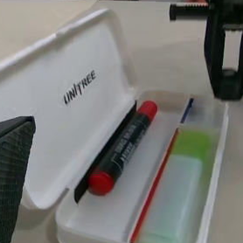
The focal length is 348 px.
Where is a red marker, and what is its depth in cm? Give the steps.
Position in the image: (119, 148)
Edge pixels: (115, 142), (132, 154)
Apparent size = √((132 − 115)² + (154 − 142)²) = 21 px
Actual size ≈ 1.6 cm
Depth = focal length × actual size ÷ apparent size = 348 × 1.6 ÷ 21 = 26.5 cm
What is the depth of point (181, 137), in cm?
28.6
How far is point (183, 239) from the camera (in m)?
0.203
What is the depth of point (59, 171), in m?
0.241
